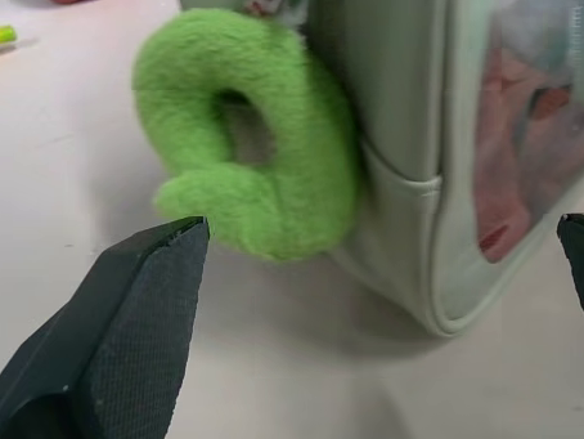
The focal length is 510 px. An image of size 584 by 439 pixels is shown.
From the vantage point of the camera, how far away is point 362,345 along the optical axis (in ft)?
0.545

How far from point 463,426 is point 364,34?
110 mm

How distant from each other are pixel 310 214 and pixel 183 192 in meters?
0.032

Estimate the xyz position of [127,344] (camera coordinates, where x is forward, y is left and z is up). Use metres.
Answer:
(0.068, 0.021, -0.016)

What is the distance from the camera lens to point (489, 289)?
0.164 metres

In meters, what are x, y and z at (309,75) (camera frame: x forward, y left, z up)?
(0.113, -0.004, 0.032)

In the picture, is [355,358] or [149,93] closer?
[149,93]

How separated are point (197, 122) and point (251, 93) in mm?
20

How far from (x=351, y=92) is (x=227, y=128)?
0.036m

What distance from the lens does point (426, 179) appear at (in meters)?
0.110

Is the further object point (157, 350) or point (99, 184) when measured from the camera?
point (99, 184)

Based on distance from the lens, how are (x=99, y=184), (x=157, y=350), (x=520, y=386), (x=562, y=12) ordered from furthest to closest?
(x=99, y=184), (x=520, y=386), (x=562, y=12), (x=157, y=350)

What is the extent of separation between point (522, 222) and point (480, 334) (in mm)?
40

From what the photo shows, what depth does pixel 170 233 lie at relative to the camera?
0.090 metres

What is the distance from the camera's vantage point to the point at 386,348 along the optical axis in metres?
0.164

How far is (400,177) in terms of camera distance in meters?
0.114

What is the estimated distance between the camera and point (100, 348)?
6.3 centimetres

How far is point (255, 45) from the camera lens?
11.2 centimetres

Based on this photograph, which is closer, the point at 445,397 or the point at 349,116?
the point at 349,116

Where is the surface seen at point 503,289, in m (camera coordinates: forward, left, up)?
(0.173, -0.074, -0.024)

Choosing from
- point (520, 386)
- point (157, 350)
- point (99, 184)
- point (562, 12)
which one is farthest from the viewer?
point (99, 184)

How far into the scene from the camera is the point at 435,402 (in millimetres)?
149

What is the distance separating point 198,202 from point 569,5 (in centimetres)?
9.7
